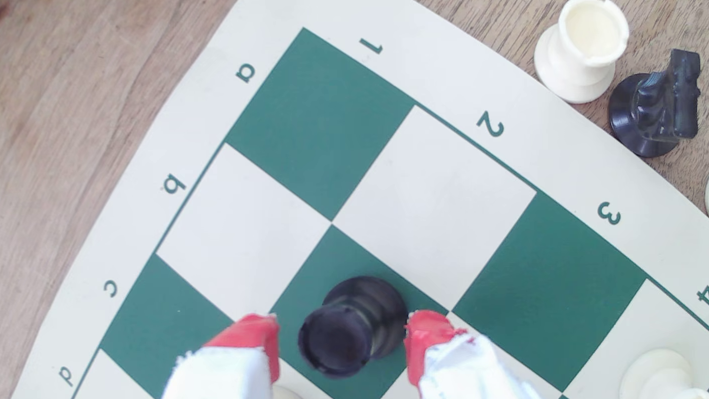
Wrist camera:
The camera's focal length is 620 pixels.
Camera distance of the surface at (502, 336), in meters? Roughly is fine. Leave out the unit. 0.15
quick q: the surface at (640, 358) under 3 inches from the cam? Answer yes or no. No.
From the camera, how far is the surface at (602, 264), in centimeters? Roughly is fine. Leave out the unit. 14
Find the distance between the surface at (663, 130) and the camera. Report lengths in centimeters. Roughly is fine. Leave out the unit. 12
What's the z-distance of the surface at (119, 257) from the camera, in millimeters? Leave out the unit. 172
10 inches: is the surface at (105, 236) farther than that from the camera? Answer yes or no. No.
